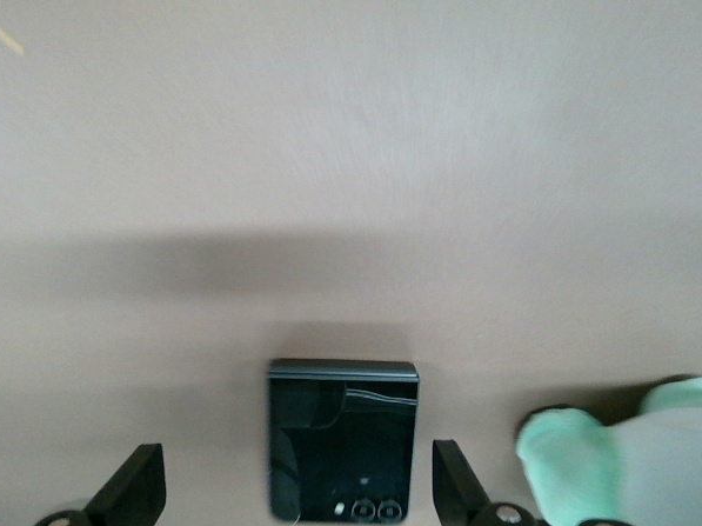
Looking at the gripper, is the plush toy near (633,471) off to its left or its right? right
